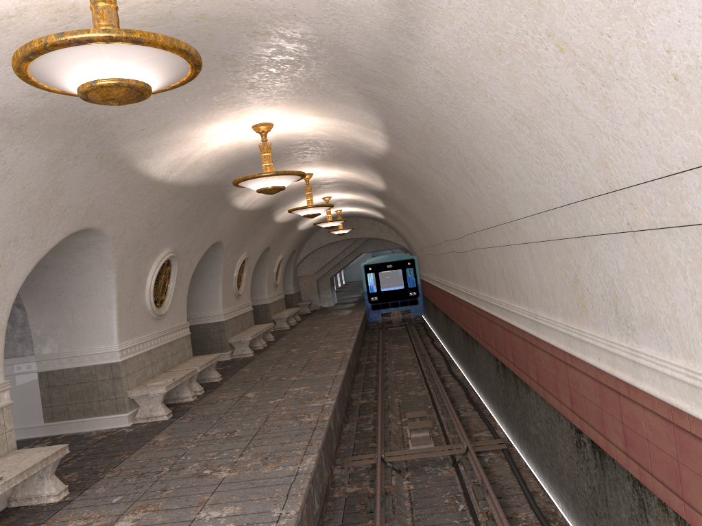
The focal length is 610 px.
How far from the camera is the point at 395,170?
1012 cm

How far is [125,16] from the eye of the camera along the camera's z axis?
446 cm

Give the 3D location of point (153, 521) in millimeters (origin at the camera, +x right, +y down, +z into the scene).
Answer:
(-1700, 2225, 5227)

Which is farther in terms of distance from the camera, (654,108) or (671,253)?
(671,253)

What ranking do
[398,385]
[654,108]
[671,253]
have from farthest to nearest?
[398,385] → [671,253] → [654,108]

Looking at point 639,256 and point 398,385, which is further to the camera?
point 398,385

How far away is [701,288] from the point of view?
2.80m

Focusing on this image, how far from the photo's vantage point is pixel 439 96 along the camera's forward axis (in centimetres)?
493

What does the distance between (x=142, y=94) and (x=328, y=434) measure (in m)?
5.28

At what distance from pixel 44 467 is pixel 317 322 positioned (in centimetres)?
1619

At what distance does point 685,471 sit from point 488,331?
20.2ft

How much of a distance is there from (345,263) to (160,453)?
2282cm

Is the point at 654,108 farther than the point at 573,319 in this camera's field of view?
No

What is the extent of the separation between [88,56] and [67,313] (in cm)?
691

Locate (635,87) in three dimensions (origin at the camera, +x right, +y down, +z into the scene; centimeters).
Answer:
(119, -73, 254)

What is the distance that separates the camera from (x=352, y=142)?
360 inches

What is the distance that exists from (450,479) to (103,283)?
5.69 meters

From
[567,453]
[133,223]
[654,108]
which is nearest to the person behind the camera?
[654,108]

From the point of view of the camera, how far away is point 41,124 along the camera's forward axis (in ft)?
17.6

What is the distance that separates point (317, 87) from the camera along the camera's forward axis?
643 centimetres

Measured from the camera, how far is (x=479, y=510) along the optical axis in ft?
22.8

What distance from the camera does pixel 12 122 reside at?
506 centimetres

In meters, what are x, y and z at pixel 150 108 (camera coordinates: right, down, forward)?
(-2.10, -1.62, 6.38)
